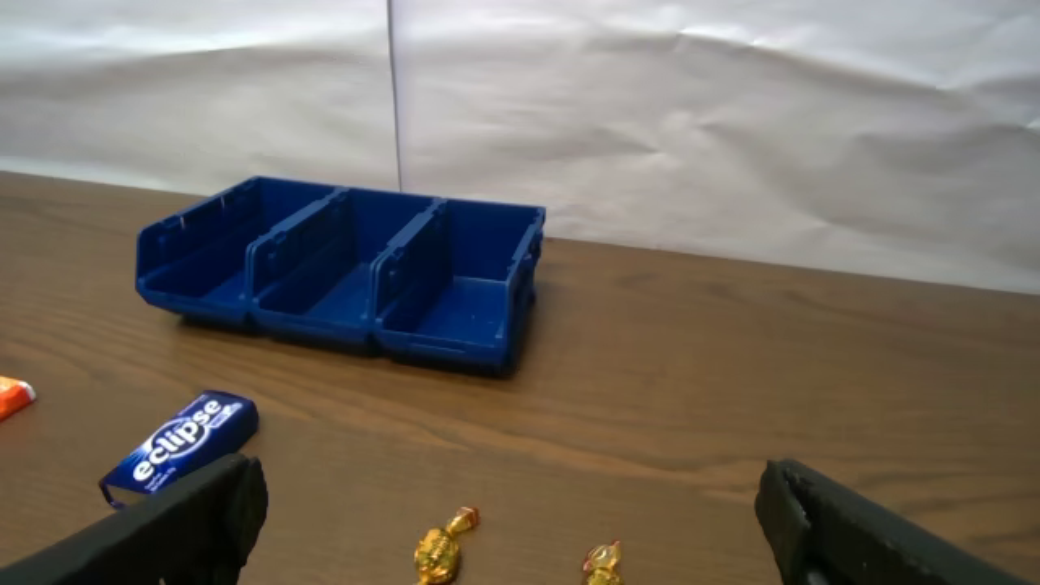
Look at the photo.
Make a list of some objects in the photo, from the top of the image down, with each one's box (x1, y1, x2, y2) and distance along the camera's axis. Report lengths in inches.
blue plastic bin: [136, 177, 335, 325], 17.2 in
blue plastic bin: [250, 188, 436, 344], 17.6 in
blue plastic bin: [375, 200, 544, 369], 19.2 in
blue eclipse gum pack: [99, 390, 258, 509], 12.0 in
gold wrapped candy: [414, 507, 479, 585], 10.1 in

